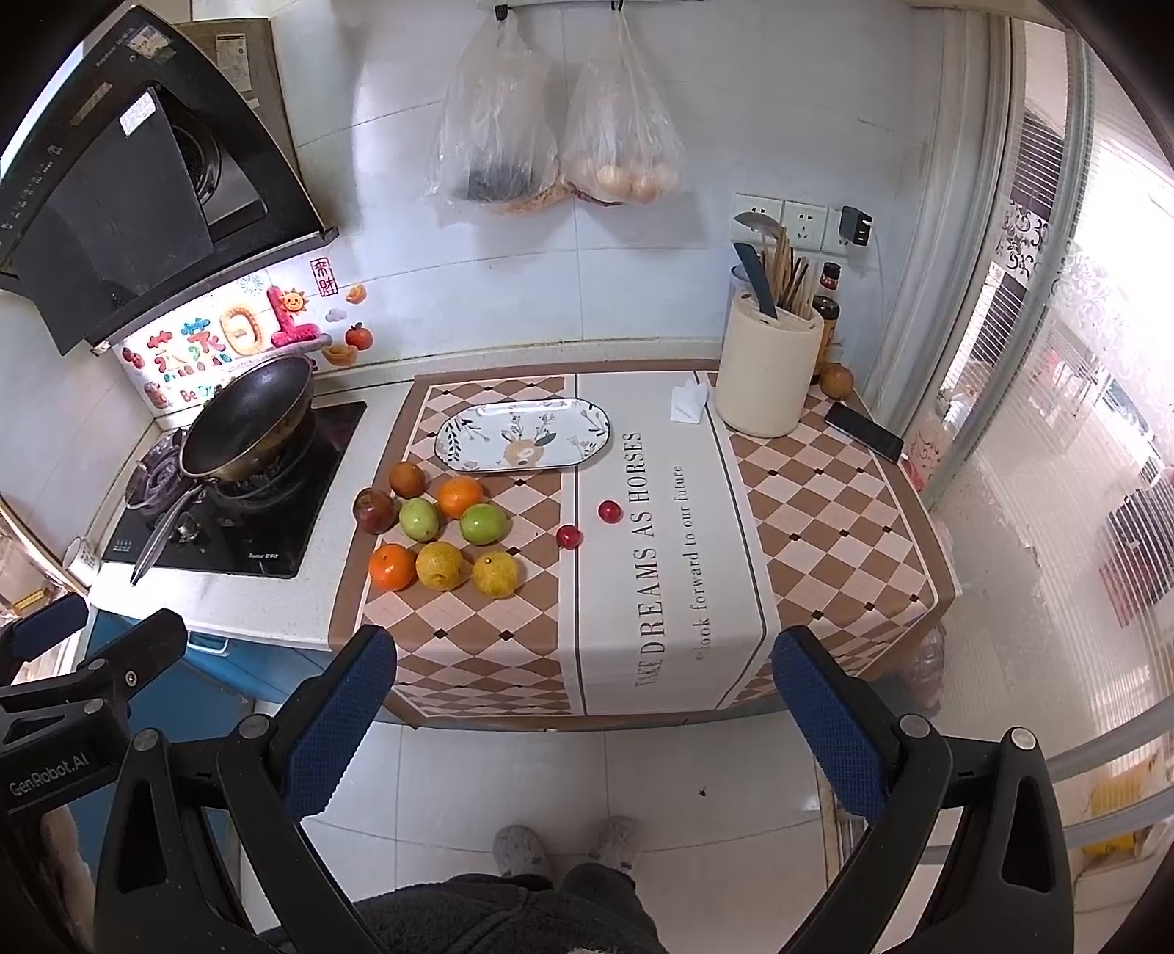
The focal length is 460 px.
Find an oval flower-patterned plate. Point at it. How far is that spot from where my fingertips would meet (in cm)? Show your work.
Where the fingertips would meet: at (587, 623), depth ≈ 12.9 cm
Oval flower-patterned plate: at (523, 434), depth ≈ 73.9 cm
Ahead = object depth − fingertip depth = 73.9 − 12.9 = 61.0 cm
Right of the fingertips ≈ -10.1 cm
Down from the fingertips ≈ -14.3 cm
Total distance = √(ahead² + right² + down²) = √(61.0² + (-10.1)² + (-14.3)²) = 63.5 cm
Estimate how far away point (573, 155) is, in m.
0.512
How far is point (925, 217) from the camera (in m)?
0.511
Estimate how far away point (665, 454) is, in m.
0.706
